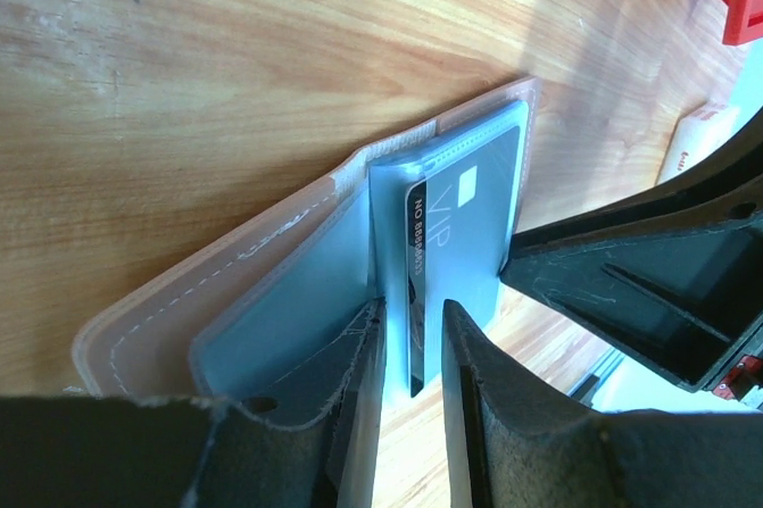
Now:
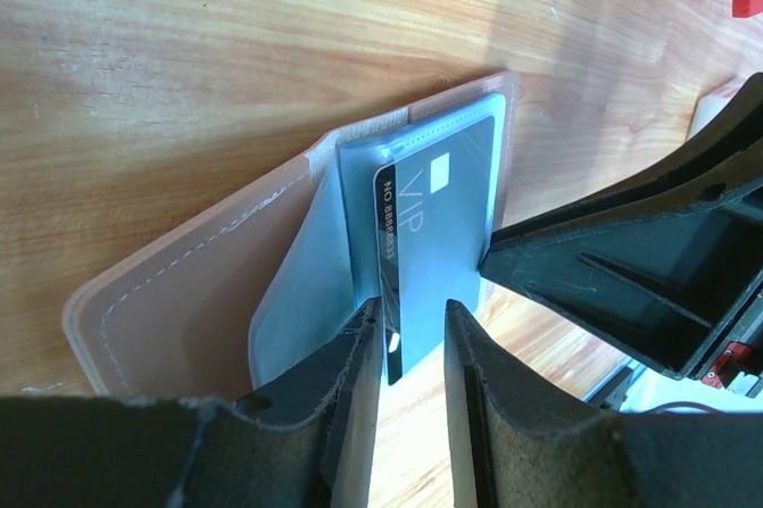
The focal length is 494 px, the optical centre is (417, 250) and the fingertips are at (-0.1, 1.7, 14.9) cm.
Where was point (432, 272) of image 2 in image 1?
[455, 283]
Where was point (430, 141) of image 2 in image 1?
[460, 155]
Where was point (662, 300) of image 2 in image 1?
[683, 314]
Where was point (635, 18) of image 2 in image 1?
[641, 37]
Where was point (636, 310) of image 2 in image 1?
[652, 322]
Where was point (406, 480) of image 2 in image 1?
[403, 486]
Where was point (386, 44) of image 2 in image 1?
[443, 41]
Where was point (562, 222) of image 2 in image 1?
[587, 232]
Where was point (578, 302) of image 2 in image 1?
[596, 312]
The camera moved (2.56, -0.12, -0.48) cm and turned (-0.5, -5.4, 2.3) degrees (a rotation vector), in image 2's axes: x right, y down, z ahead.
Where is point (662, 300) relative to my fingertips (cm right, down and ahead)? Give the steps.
Match in image 1: (683, 314)
Lens distortion: small
Corrected for the turn = (683, 314) rotated by (0.5, 5.4, -2.3) degrees = (749, 301)
Shift in x = 749 − 662 = 87 px
Pixels from centre = 749 − 417 = 332 px
Depth = (focal length × move right − pixels from centre × move ahead) / shift = (494 × 2.56 − 332 × (-0.48)) / 87 = (1264.64 − (-159.36)) / 87 = 1424 / 87 = 16.4 cm
Right of the camera = (x − centre x) × depth / focal length = (662 − 417) × 16.4 / 494 = 8.1 cm
Down from the camera = (y − centre y) × depth / focal length = (300 − 250) × 16.4 / 494 = 1.7 cm
From the fingertips = (right, down, depth) − fingertips = (8.1, 1.7, 16.4) − (-0.1, 1.7, 14.9) = (8.2, 0.0, 1.5) cm
Between the fingers? no
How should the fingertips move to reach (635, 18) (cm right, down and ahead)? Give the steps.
Match in image 1: (641, 37)
Lens distortion: small
Corrected for the turn = (641, 37) rotated by (0.5, 5.4, -2.3) degrees = (691, 11)
Shift in x = 691 − 635 = 56 px
Pixels from centre = 691 − 417 = 274 px
Depth = (focal length × move right − pixels from centre × move ahead) / shift = (494 × 2.56 − 274 × (-0.48)) / 56 = (1264.64 − (-131.52)) / 56 = 1396.16 / 56 = 24.9 cm
Right of the camera ≈ 11.1 cm
Down from the camera ≈ -11.8 cm
From the fingertips = (right, down, depth) − fingertips = (11.1, -11.8, 24.9) − (-0.1, 1.7, 14.9) = (11.2, -13.5, 10.0) cm
Between the fingers? no
